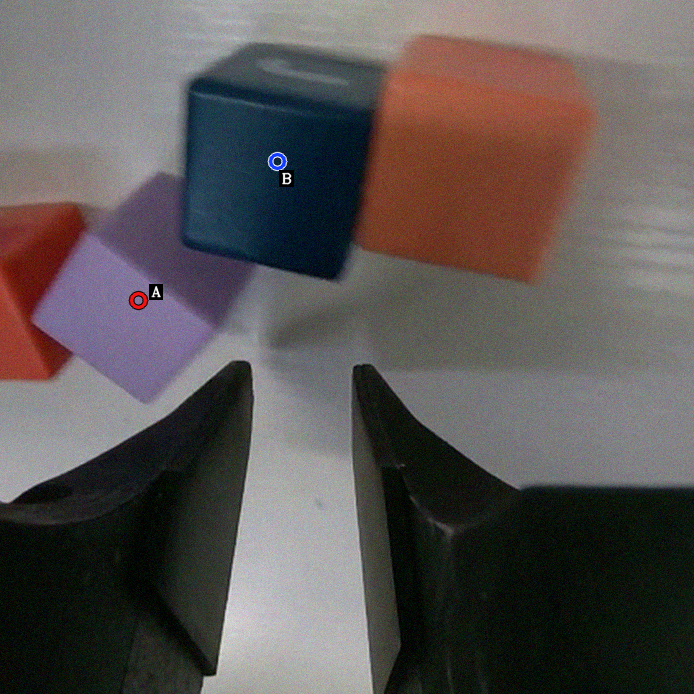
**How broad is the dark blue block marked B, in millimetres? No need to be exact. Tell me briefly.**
About 29 millimetres.

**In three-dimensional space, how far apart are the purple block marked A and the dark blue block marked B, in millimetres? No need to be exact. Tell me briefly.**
39 millimetres

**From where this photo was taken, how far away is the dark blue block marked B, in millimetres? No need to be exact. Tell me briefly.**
It's about 100 millimetres away.

